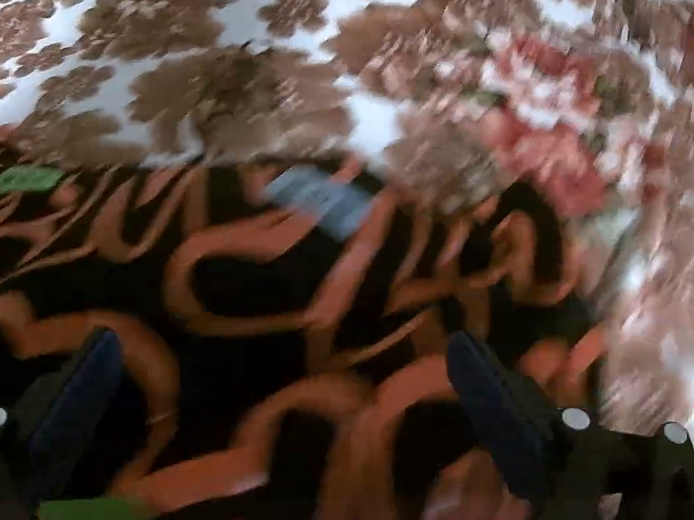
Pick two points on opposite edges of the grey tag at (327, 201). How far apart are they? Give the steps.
True span: about 4.6 cm
Edges: (278, 174), (362, 221)
Span in pixels = sqrt((362 - 278)^2 + (221 - 174)^2) = 96 px
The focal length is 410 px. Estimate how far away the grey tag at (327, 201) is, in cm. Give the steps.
Depth = focal length * true span / span in pixels = 410 * 4.6 / 96 = 19.6 cm
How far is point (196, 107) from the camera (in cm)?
36.4
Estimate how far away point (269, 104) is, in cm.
36.5
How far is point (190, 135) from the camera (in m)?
0.338
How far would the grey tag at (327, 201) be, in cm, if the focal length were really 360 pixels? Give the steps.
Depth = focal length * true span / span in pixels = 360 * 4.6 / 96 = 17.2 cm
